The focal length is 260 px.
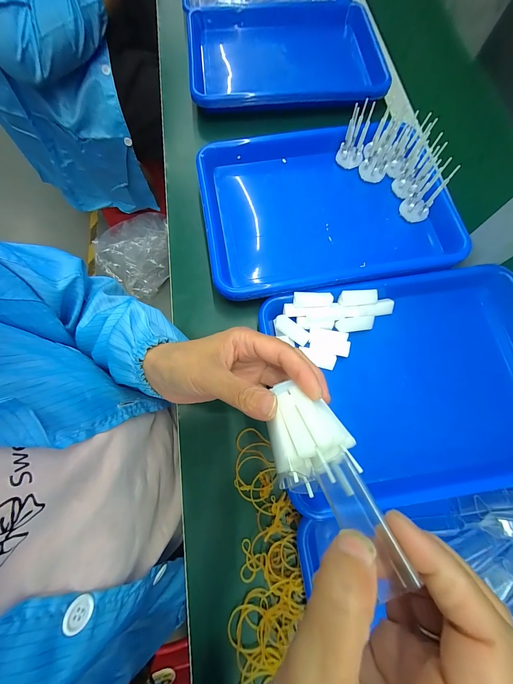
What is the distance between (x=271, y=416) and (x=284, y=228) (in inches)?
11.79

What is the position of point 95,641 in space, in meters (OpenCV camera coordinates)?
(-0.116, 0.216, 0.191)

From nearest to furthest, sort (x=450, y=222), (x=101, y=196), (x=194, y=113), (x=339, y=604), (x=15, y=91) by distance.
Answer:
(x=339, y=604)
(x=450, y=222)
(x=194, y=113)
(x=15, y=91)
(x=101, y=196)

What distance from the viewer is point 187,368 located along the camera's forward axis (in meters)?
0.196

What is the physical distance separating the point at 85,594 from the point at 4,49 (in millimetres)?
926

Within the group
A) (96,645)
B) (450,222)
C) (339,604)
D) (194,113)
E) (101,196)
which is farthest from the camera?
(101,196)

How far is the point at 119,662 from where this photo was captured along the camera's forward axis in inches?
9.98

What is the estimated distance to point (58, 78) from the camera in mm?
625

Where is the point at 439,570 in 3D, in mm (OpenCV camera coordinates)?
(68, 85, 98)

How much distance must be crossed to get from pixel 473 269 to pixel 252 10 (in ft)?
2.071

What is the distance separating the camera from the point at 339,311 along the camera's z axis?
32.7cm

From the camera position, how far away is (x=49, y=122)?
0.722 meters

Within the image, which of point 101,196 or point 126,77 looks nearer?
point 126,77

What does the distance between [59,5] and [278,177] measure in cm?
62.9

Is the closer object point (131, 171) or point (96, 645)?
point (96, 645)

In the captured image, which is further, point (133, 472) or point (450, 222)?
point (450, 222)

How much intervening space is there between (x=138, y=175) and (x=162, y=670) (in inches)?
48.66

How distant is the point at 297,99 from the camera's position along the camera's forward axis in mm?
436

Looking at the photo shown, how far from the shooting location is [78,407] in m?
0.202

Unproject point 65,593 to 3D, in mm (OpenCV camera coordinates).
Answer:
(-129, 170, 179)

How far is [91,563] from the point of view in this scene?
197 millimetres

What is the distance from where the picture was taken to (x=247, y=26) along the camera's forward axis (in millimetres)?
515

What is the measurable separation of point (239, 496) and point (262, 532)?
4.1 cm
